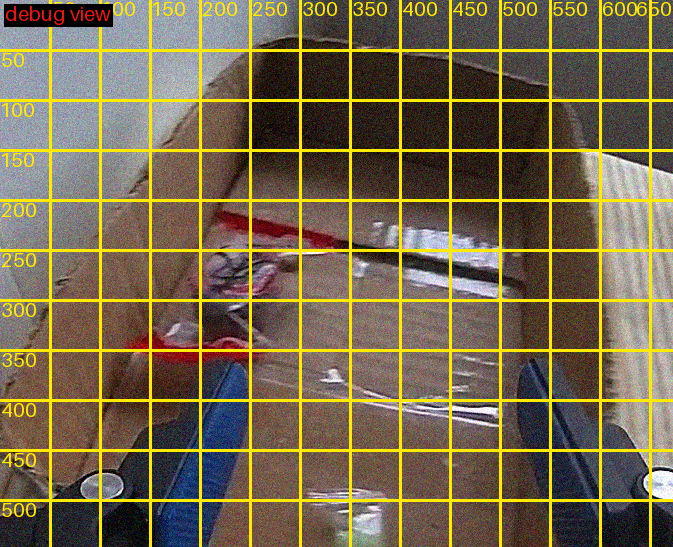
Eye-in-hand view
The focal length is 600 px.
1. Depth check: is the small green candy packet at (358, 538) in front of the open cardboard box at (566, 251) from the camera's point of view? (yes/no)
yes
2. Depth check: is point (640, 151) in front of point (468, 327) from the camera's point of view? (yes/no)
no
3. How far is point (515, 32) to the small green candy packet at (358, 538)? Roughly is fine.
66 cm
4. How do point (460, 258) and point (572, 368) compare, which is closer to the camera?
point (572, 368)
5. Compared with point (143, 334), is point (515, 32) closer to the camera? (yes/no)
no
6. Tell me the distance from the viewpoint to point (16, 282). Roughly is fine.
22 cm
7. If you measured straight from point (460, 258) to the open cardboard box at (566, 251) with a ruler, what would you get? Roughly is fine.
6 cm
